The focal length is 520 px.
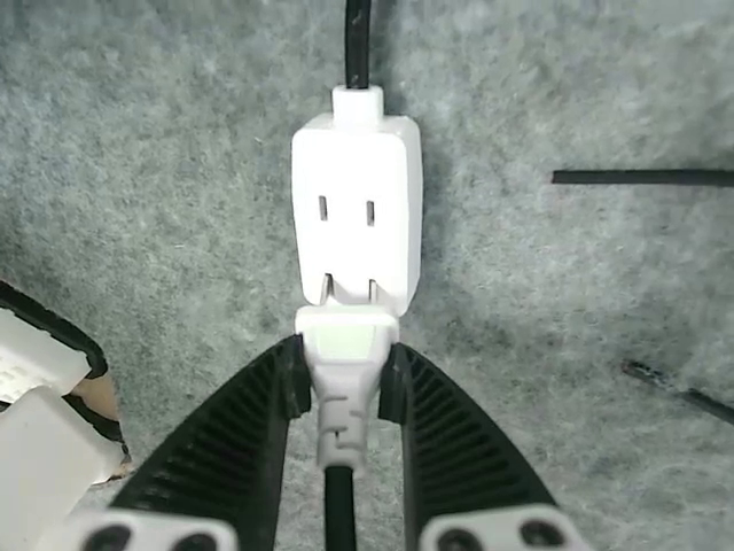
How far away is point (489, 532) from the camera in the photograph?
0.075 meters

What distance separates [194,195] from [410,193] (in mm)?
71

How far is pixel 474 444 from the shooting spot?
0.313 feet

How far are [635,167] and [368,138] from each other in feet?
0.227

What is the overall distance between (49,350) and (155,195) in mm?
93

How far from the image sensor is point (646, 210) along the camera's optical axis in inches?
5.50

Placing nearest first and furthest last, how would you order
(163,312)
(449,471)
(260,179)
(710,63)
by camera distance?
(449,471)
(710,63)
(260,179)
(163,312)

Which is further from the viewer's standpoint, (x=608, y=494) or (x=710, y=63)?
(x=608, y=494)

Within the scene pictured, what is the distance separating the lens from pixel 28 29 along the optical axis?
0.148 metres

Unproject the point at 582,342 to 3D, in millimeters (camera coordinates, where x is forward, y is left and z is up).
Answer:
(167, -70, -23)

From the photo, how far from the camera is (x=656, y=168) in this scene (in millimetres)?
134

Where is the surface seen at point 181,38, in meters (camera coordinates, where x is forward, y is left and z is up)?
(0.140, 0.048, 0.062)

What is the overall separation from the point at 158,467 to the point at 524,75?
0.116 meters

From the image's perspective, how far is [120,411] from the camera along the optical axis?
0.232 meters

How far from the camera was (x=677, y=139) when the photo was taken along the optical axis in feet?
0.425

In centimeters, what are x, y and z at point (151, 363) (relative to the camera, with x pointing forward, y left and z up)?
(21.1, 8.5, -3.7)

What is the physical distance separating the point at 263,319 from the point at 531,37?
0.401 feet

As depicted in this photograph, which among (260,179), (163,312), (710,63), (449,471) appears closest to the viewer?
(449,471)

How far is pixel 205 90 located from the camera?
0.146 meters

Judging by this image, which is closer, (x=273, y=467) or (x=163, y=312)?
(x=273, y=467)

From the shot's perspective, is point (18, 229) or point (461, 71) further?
point (18, 229)

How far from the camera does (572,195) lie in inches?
5.58

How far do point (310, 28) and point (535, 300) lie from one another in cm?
10.1
